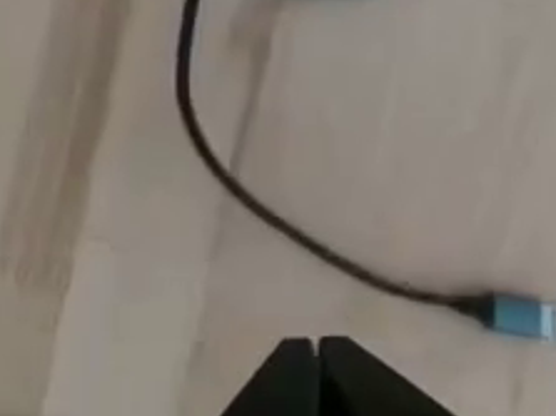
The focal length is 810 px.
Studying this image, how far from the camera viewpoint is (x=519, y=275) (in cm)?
28.4

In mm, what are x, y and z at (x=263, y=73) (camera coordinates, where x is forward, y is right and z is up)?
(265, -5, 44)

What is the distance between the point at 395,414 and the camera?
3.16 inches

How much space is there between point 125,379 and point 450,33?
161 mm

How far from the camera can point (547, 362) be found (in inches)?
11.43

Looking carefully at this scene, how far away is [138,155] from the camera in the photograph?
0.267 m

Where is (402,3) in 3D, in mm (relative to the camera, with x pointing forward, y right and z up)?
(264, 40, 66)

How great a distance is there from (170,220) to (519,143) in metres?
0.120

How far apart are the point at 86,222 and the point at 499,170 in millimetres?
141

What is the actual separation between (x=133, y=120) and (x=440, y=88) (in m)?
0.101

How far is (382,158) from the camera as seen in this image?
0.273 m

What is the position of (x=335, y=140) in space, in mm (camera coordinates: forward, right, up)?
(271, 19, 22)

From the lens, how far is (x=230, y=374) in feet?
0.930

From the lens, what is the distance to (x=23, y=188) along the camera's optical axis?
0.267 metres

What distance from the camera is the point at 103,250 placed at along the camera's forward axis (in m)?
0.272

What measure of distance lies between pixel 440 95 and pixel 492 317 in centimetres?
7.7

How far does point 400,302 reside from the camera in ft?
0.927

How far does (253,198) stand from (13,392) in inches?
4.32
